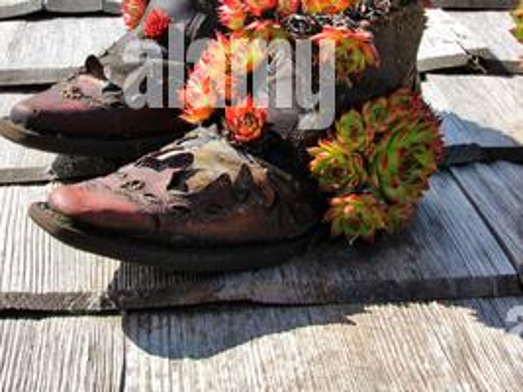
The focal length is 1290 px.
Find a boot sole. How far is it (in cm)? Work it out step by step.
Position in the image: (167, 251)
Edge pixels: (32, 220), (304, 251)
Apparent size = √((304 − 32)² + (251 − 220)²) = 274 px
True size ≈ 20.2 cm
Distance = focal length × true size ÷ apparent size = 1290 × 20.2 ÷ 274 = 95.1 cm
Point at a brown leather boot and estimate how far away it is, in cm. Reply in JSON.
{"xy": [175, 2], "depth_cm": 117.4}
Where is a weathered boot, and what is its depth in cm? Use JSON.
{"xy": [277, 142], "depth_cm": 102.3}
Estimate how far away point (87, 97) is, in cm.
111.1
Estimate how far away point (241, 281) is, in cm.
98.0
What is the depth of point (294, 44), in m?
1.025
